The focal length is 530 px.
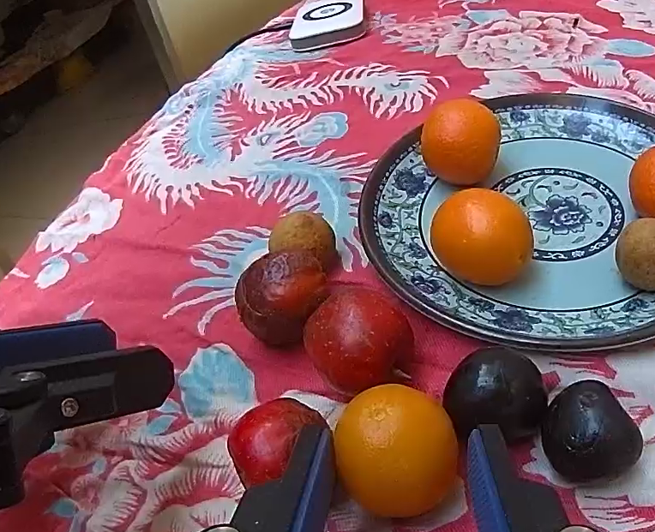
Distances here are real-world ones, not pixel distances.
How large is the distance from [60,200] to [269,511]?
6.155 ft

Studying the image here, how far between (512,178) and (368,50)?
193 mm

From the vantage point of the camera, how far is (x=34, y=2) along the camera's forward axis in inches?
107.32

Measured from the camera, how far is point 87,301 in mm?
241

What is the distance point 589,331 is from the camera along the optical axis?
14.3cm

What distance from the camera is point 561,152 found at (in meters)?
0.215

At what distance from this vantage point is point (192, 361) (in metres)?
0.192

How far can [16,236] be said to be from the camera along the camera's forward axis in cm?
163.3

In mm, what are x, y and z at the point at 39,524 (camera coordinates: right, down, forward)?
(-110, 90, 156)

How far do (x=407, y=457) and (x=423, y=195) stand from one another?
128 mm

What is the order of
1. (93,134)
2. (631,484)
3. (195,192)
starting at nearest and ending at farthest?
1. (631,484)
2. (195,192)
3. (93,134)

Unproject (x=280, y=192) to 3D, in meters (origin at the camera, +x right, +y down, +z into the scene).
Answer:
(-0.023, -0.036, 0.255)

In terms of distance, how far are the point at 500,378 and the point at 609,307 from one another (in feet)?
0.182

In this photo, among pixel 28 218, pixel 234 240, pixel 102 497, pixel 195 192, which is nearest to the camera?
pixel 102 497

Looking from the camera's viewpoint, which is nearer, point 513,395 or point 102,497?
point 513,395

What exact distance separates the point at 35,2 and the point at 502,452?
372.8 cm

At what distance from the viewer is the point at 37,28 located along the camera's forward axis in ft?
8.782

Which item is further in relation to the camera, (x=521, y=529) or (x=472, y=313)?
(x=472, y=313)

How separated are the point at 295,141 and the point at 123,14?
309.5 centimetres

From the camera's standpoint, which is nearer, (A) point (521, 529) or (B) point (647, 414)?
(A) point (521, 529)

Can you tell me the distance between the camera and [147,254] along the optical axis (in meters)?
0.250

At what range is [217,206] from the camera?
261 millimetres

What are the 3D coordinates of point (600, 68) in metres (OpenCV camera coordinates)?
(0.158, -0.122, 0.269)
